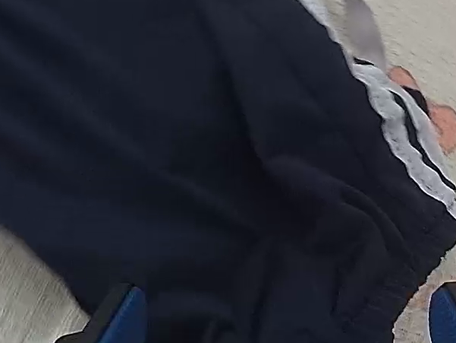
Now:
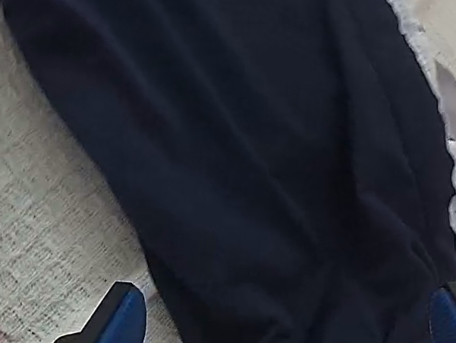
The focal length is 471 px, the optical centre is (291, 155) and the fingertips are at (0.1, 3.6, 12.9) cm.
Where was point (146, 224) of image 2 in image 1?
[64, 260]
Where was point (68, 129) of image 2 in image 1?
out of view
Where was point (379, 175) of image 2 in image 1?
[281, 133]
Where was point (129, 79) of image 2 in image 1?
[5, 134]
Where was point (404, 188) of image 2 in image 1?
[319, 136]
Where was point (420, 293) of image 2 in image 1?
[365, 245]
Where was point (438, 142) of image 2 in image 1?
[343, 73]
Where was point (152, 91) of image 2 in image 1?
[31, 137]
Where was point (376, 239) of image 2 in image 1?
[303, 200]
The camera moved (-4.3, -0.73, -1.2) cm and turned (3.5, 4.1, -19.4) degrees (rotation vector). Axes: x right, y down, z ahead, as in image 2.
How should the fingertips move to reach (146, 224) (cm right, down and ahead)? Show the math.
Match in image 1: (64, 260)
Lens distortion: too large to triangulate
Depth by eye ≈ 13.6 cm
Right of the camera ≈ -4.3 cm
Down from the camera ≈ 2.1 cm
Offset = (right, down, depth) - fingertips = (-4.3, 2.1, 13.6) - (0.1, 3.6, 12.9) = (-4.4, -1.5, 0.7) cm
Would the fingertips close on that exact spot? maybe
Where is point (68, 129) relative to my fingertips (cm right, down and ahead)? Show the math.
Match in image 1: out of view, so can't triangulate
Depth by eye ≈ 12.8 cm
Right of the camera ≈ -6.6 cm
Down from the camera ≈ -0.8 cm
Offset = (right, down, depth) - fingertips = (-6.6, -0.8, 12.8) - (0.1, 3.6, 12.9) = (-6.7, -4.4, -0.1) cm
Would the fingertips close on that exact spot? no
